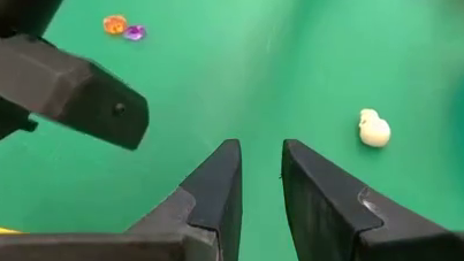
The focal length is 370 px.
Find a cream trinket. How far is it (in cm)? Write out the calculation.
Location: (374, 129)
Edges: (358, 128), (389, 128)
Apparent size = 389 - 358 = 31 px
Real size ≈ 2.3 cm
Distance from the camera = focal length · real size / apparent size = 370 · 2.3 / 31 = 27.5 cm
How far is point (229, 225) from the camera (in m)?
0.07
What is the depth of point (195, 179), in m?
0.08
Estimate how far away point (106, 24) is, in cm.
40.8
